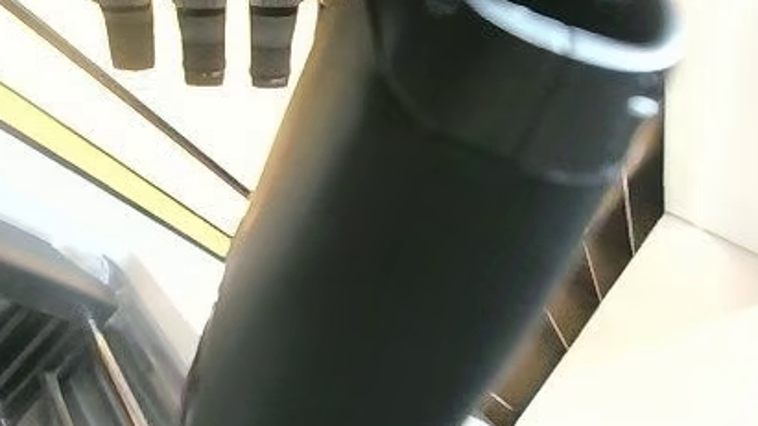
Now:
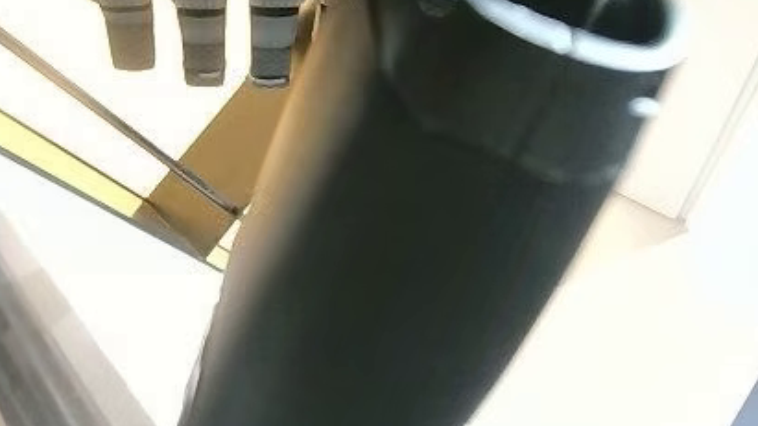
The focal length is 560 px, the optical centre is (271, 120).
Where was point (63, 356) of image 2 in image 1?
hidden
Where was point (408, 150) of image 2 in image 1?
on the gripper
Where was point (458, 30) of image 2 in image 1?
on the gripper
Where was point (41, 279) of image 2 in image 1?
[177, 324]
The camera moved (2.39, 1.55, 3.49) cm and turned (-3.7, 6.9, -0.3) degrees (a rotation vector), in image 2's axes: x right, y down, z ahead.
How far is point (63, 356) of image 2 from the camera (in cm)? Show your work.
Match in image 1: hidden, so can't triangulate
Estimated depth ≈ 25.7 cm
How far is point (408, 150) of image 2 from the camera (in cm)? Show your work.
Match in image 1: it moves with the camera, so can't triangulate
Estimated depth ≈ 6.1 cm
